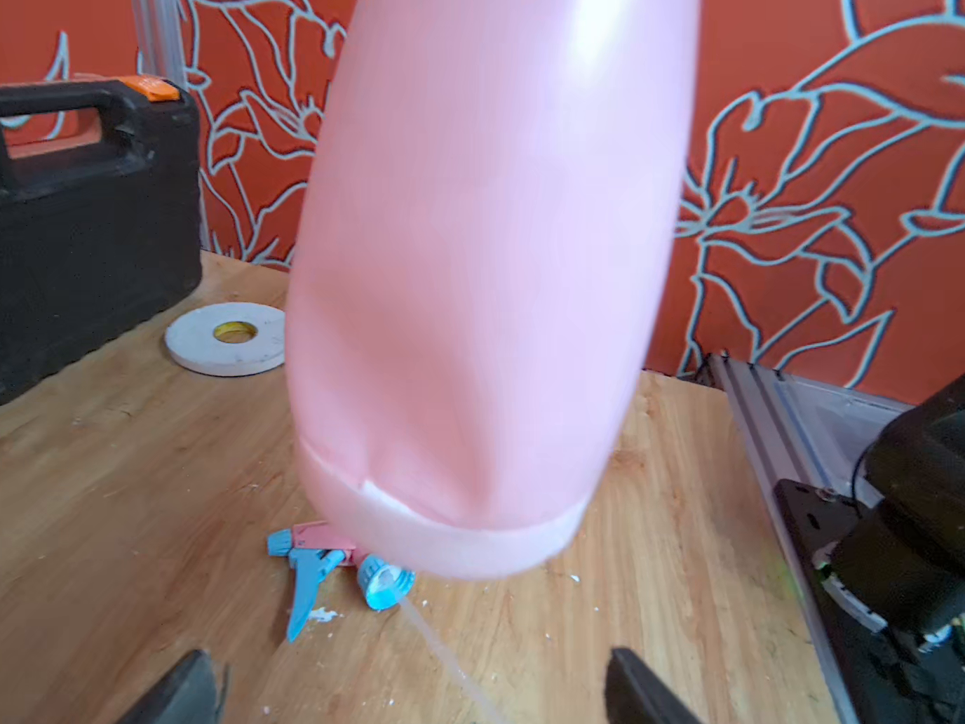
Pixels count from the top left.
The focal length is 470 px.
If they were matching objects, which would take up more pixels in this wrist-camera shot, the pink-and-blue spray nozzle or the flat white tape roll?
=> The pink-and-blue spray nozzle
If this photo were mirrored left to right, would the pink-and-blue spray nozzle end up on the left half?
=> No
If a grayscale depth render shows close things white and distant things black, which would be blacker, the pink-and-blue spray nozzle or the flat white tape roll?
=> The flat white tape roll
